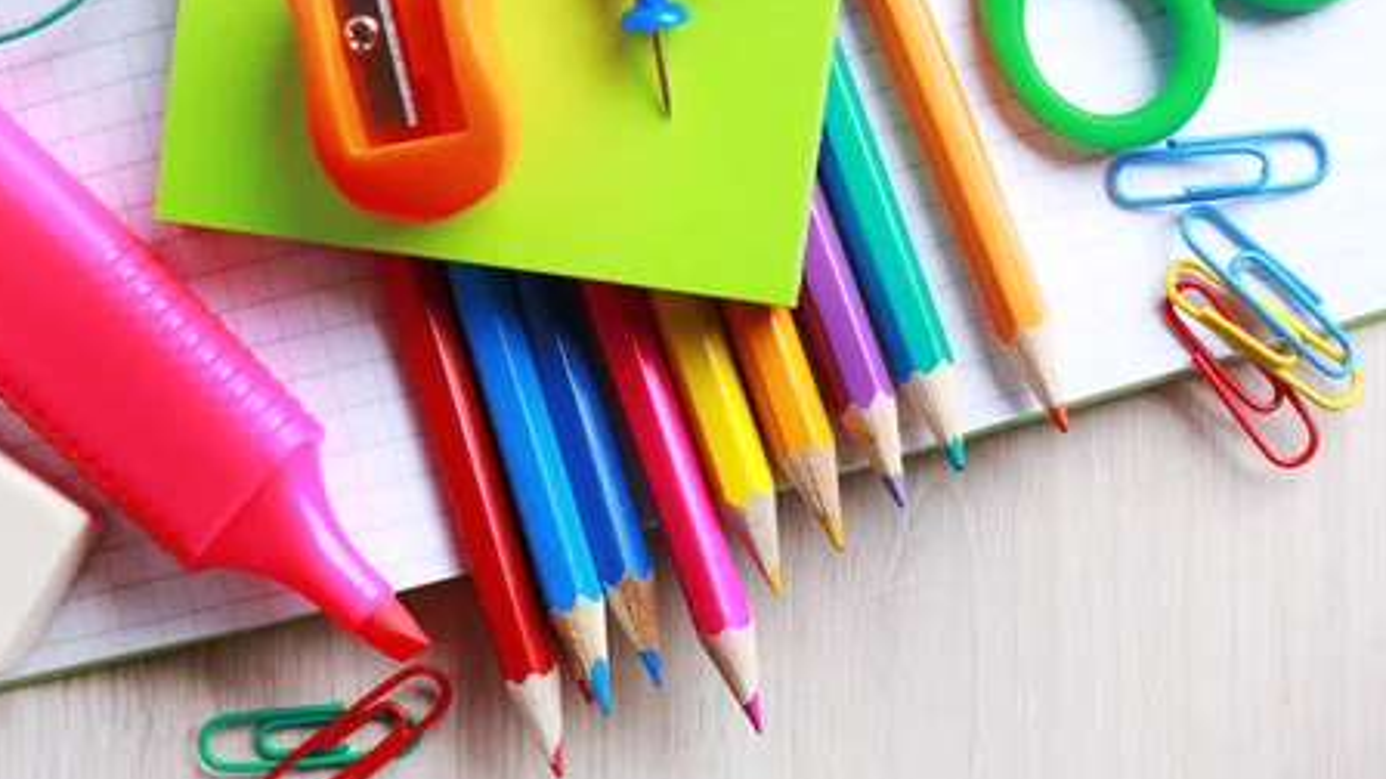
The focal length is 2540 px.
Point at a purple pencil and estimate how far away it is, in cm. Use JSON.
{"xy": [849, 350], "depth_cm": 33.1}
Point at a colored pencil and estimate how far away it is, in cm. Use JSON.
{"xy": [477, 499], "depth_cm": 33.2}
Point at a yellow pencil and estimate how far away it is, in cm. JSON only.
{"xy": [722, 425], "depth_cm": 33.0}
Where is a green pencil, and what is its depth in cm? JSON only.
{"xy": [889, 261], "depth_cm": 33.2}
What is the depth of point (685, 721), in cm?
35.0
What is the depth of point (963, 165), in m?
0.333
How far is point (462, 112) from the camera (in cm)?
31.6
